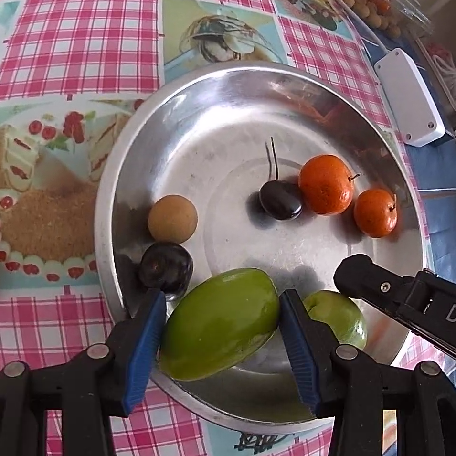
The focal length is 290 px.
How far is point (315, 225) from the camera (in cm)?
20.3
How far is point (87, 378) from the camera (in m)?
0.063
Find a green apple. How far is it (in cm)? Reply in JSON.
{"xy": [338, 317], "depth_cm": 15.3}
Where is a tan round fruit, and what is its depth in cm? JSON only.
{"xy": [173, 217], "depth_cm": 14.8}
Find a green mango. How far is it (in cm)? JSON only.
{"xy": [221, 324], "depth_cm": 10.3}
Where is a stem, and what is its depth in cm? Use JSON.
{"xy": [275, 162], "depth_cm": 20.2}
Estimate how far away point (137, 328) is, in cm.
9.1
